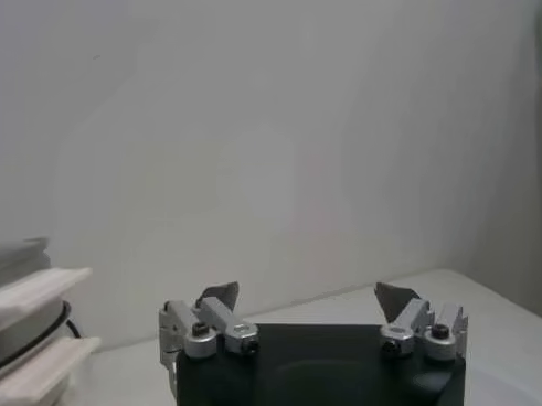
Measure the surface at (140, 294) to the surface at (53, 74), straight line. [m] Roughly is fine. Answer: About 0.36 m
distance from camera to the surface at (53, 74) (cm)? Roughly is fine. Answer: About 56 cm
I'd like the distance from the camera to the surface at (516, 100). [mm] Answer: About 575 mm
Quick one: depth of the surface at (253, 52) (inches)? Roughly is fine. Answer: About 22 in
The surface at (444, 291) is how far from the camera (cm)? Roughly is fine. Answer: About 53 cm
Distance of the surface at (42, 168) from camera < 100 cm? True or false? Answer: True
